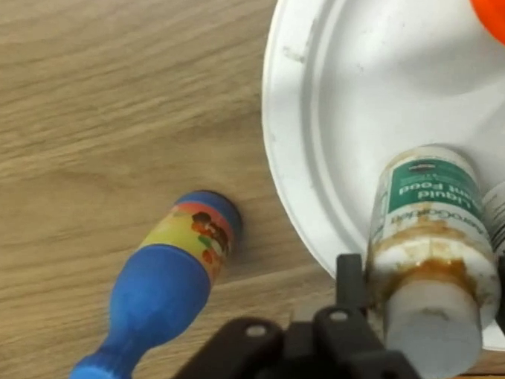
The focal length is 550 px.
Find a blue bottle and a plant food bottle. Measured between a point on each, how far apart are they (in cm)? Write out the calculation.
Blue bottle: pixel (169, 272), depth ≈ 19.1 cm
Plant food bottle: pixel (430, 258), depth ≈ 15.6 cm
Gap in the image plane ≈ 8.5 cm
Depth gap = 19.1 - 15.6 = 3.5 cm
Total distance = √(gap in the image plane² + depth gap²) = √(8.5² + 3.5²) = 9.2 cm
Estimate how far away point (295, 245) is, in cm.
25.6
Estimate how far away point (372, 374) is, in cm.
9.7
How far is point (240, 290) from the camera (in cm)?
27.1
